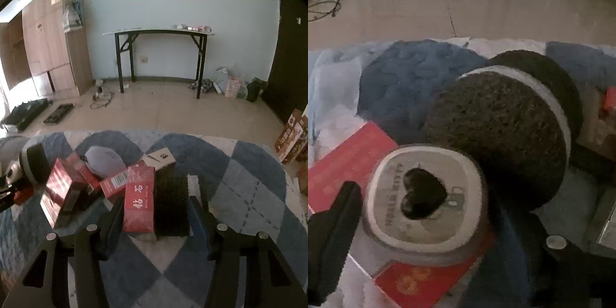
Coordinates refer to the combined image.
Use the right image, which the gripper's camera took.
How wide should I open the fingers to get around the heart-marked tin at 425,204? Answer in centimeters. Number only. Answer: 4.3
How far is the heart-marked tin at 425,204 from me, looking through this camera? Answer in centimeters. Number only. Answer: 9.2
